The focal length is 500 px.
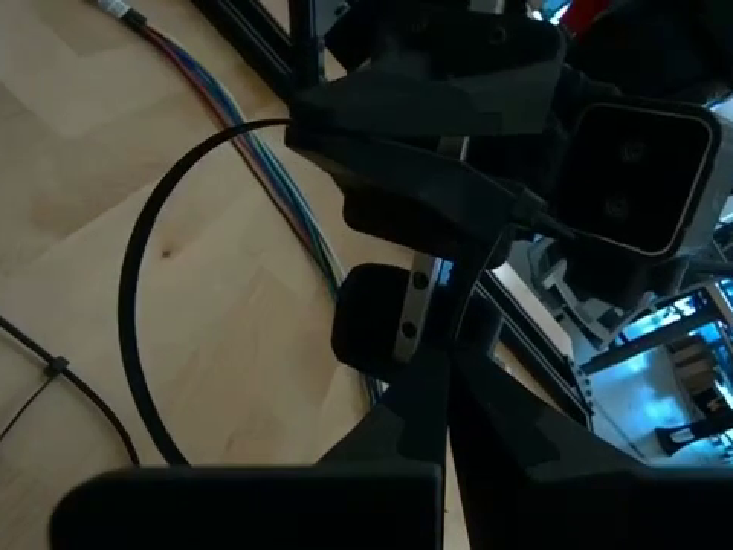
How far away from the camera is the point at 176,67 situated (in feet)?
1.29

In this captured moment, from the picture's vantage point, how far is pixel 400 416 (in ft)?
0.23

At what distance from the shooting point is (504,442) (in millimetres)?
62

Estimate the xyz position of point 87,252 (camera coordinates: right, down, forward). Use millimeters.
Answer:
(-145, -12, 267)

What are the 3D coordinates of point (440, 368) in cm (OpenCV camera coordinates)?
(1.3, 1.7, 8.7)

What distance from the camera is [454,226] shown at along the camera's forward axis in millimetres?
149

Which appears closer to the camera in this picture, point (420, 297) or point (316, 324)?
point (420, 297)

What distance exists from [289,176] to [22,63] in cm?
18.8

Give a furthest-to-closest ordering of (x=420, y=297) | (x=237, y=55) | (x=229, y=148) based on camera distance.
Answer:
1. (x=237, y=55)
2. (x=229, y=148)
3. (x=420, y=297)

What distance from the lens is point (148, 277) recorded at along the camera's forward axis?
285mm

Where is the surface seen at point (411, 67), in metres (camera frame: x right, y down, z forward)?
(0.014, -0.062, 0.147)

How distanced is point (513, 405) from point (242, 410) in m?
0.24

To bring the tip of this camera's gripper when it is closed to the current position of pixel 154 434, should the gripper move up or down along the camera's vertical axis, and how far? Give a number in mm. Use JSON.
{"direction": "down", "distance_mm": 57}

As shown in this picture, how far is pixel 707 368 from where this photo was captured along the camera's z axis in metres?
4.10

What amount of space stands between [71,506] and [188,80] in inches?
16.33

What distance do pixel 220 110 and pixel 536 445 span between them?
39.4 centimetres

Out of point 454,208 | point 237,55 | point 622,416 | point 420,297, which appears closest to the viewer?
point 454,208

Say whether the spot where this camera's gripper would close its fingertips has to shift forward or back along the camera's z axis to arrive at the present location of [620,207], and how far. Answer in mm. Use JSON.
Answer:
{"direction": "forward", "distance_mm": 56}

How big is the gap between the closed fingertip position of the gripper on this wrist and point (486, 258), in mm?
64

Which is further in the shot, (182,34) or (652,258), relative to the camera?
(182,34)

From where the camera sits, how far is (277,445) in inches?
11.42

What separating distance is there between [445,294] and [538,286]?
7.144 feet

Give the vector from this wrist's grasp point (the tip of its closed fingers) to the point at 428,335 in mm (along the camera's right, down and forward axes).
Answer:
(6, 5, 84)

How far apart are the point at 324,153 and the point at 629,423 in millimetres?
3718

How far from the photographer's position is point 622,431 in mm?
3029

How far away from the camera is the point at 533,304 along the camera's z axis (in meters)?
0.69

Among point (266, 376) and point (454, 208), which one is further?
point (266, 376)
